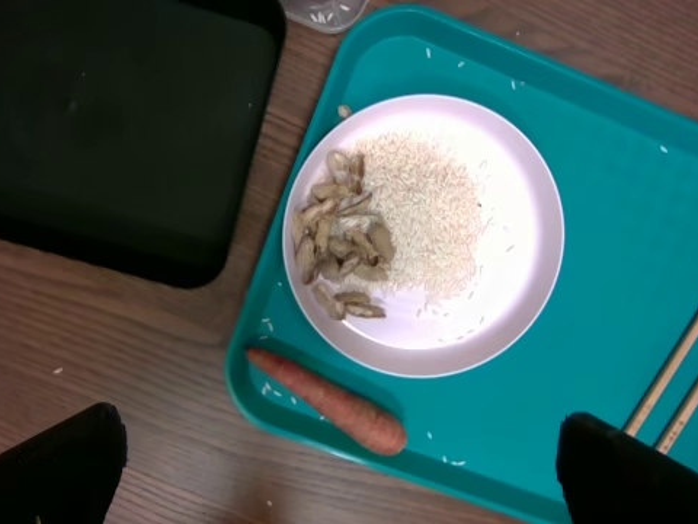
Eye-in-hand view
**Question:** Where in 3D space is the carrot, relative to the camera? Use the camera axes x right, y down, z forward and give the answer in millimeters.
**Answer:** (17, 109, 320)

